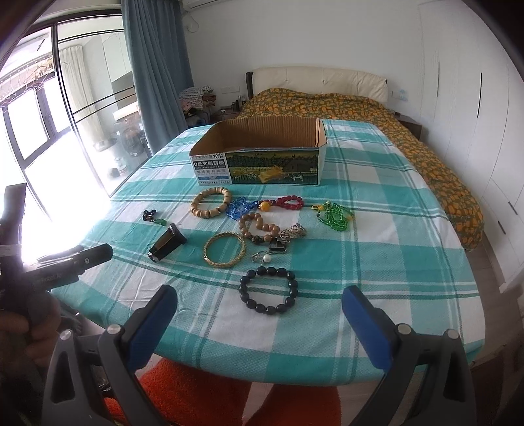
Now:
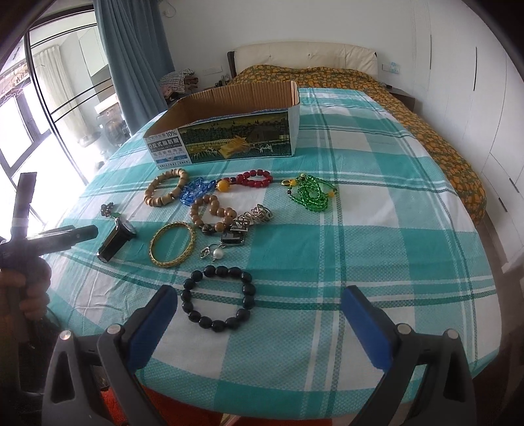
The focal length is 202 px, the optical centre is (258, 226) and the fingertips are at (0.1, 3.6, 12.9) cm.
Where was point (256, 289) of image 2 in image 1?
[298, 284]
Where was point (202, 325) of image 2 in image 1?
[257, 310]
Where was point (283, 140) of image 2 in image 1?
[312, 172]
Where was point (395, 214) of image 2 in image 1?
[396, 234]
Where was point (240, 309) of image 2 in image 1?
[287, 298]
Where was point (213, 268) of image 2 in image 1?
[264, 268]
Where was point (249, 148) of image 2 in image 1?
[283, 176]
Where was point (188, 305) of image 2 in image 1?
[246, 295]
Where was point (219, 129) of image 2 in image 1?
[261, 158]
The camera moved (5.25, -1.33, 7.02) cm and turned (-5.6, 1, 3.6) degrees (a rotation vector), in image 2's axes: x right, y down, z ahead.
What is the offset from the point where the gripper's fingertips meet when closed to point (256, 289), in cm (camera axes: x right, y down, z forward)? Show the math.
Same point in image 1: (298, 284)
Lens distortion: too large to triangulate
Depth ~ 18.6 cm
Right of the camera ~ -0.2 cm
Down from the camera ~ 6.0 cm
From the fingertips = (right, down, depth) - fingertips = (-0.2, 6.0, 18.6) - (0.1, 3.6, 12.9) = (-0.3, 2.4, 5.7) cm
Between the fingers? no
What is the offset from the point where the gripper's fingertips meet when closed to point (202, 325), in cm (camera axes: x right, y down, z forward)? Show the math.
Same point in image 1: (257, 310)
Lens distortion: too large to triangulate
Depth ~ 16.3 cm
Right of the camera ~ -5.1 cm
Down from the camera ~ 9.0 cm
From the fingertips = (right, down, depth) - fingertips = (-5.1, 9.0, 16.3) - (0.1, 3.6, 12.9) = (-5.2, 5.4, 3.4) cm
Between the fingers? no
